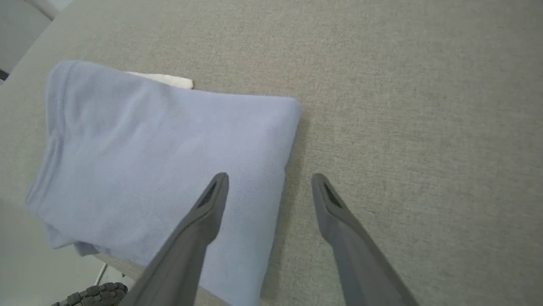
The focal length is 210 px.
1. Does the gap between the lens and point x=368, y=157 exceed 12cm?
Yes.
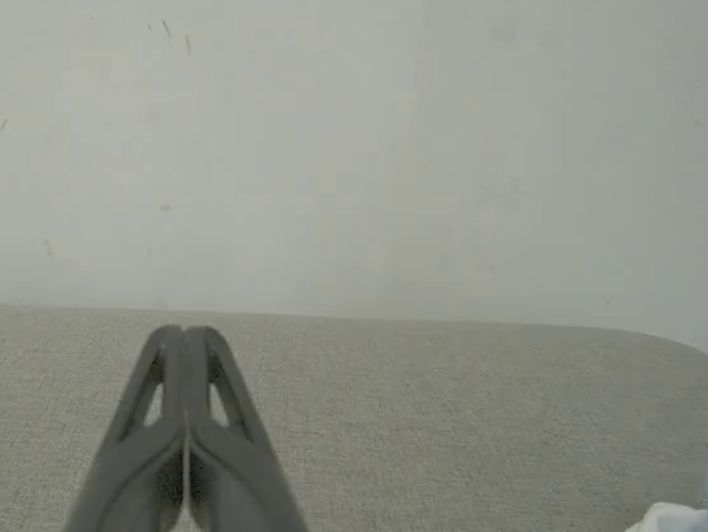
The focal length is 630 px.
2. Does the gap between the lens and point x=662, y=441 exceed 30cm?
Yes.
